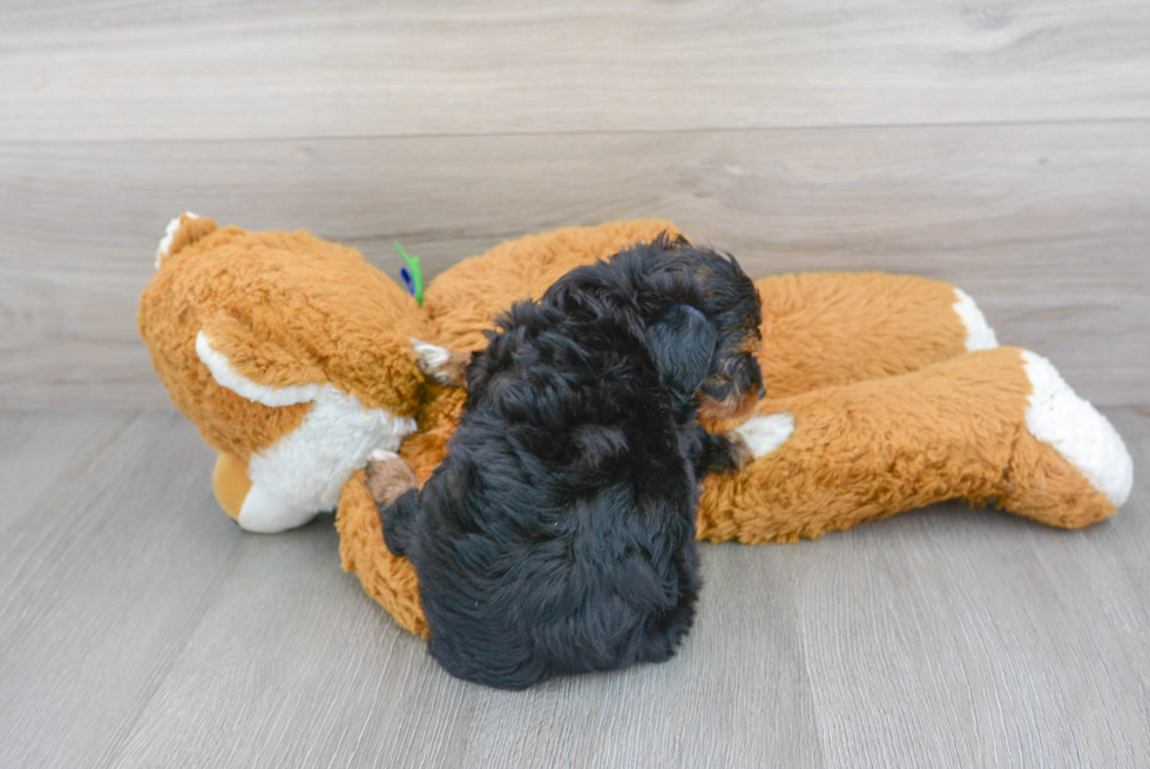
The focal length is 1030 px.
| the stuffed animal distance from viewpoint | 63 centimeters. |
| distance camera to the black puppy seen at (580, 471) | 52 centimeters. |
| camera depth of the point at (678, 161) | 73 centimeters. |
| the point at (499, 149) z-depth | 72 centimeters. |
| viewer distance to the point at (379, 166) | 73 centimeters. |
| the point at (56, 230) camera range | 76 centimeters. |
